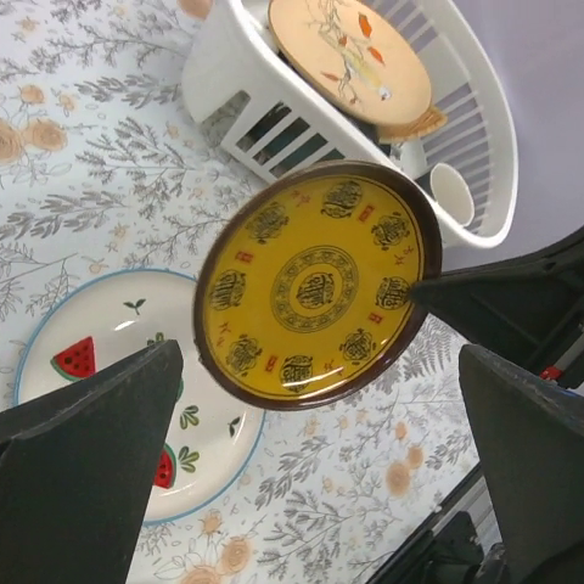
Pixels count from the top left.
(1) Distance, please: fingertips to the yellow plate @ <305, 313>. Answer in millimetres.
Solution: 128 millimeters
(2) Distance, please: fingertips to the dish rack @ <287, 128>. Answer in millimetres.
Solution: 347 millimeters
